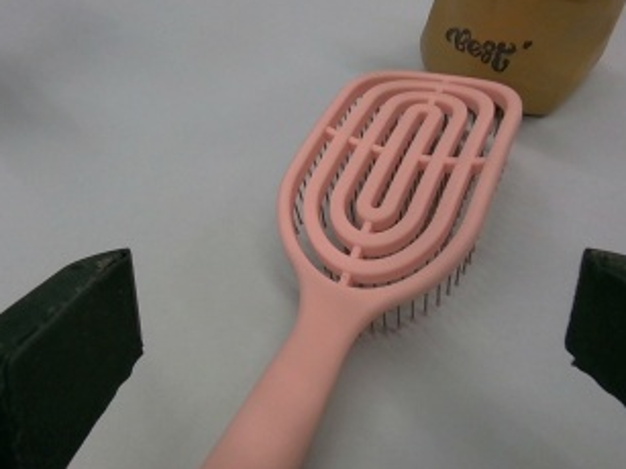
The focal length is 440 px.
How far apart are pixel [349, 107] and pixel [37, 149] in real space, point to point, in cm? 18.4 cm
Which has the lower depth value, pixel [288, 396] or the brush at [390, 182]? pixel [288, 396]
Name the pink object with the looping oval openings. It is a hairbrush.
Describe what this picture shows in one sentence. A pink hairbrush lies bristles down on a pale surface near a tan container with dark lettering, with dark gripper fingers at the left and right edges.
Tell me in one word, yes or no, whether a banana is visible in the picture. No
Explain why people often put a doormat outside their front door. It lets people wipe dirt and water off their shoes before going inside.
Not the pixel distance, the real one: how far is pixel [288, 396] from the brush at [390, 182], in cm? 8.4 cm
